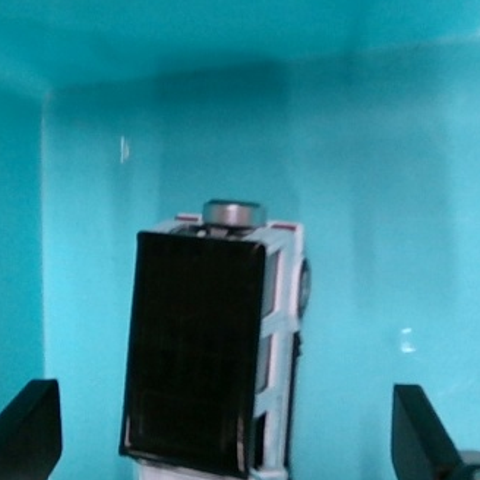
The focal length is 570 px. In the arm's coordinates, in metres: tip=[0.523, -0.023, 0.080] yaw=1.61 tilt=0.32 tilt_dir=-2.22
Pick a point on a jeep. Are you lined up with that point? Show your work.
Jeep: pixel (215, 363)
Spot straight below the gripper: (238, 389)
Error right in the picture: about -0.008 m
Error up in the picture: about 0.007 m
Picture right, in the arm's axes = (cos(yaw), sin(yaw)) = (cos(1.61), sin(1.61)) = (-0.039, 0.999)
Picture up, in the arm's axes = (-sin(yaw), cos(yaw)) = (-0.999, -0.039)
Move = error right * picture right + error up * picture up = -0.008 * (-0.039, 0.999) + 0.007 * (-0.999, -0.039) = (-0.007, -0.008) m
New position = tip + move = (0.523, -0.023) + (-0.007, -0.008) = (0.516, -0.031) m
Length of the move = sqrt((-0.007)^2 + (-0.008)^2) = 0.011 m
Lined up (within 0.02 m)? 0.011 < 0.02, so yes
